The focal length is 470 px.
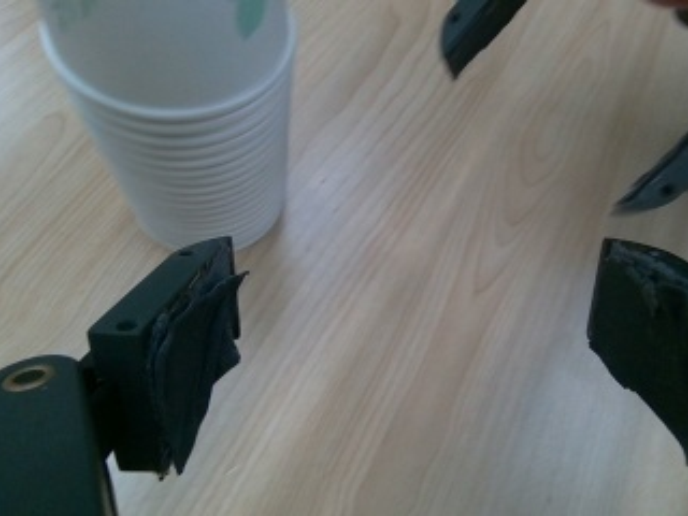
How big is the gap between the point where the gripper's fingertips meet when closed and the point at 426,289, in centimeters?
11.6

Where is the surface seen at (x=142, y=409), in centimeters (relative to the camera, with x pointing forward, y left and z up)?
(6.9, 2.9, -2.2)

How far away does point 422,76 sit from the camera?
0.28m

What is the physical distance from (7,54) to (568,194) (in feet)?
1.01

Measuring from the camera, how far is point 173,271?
0.276ft

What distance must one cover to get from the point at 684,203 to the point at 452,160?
5.78 inches

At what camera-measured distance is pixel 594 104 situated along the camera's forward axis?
292 mm

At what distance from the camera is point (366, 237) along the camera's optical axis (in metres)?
0.23

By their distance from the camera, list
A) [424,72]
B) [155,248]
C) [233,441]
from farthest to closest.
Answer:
[424,72], [155,248], [233,441]

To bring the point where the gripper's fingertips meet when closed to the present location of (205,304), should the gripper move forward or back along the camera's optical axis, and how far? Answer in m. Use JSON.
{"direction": "back", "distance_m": 0.028}

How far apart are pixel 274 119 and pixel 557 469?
0.605 ft

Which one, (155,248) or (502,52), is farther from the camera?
(502,52)

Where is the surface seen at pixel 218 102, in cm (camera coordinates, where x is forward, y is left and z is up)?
(13.4, 3.5, 4.4)

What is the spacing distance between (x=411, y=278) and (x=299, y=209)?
64 millimetres

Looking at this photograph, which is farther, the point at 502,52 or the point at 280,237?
the point at 502,52

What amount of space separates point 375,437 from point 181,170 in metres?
0.13

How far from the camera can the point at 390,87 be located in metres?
0.27

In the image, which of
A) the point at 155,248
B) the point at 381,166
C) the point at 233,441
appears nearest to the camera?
the point at 233,441

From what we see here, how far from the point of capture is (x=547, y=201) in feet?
0.84

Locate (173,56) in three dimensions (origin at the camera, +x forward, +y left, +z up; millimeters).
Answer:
(118, 42, 50)

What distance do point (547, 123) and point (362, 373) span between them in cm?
19.2

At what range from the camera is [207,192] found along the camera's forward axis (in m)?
0.17

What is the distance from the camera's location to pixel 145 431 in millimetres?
71

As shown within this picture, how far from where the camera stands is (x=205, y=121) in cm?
13.7

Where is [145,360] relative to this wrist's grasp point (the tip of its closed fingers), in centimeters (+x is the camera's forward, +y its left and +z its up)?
(-4.4, 4.4, -1.2)

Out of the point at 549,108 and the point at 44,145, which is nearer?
the point at 44,145

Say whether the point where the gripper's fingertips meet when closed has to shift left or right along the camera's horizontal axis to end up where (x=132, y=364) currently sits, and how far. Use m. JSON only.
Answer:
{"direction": "left", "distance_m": 0.045}
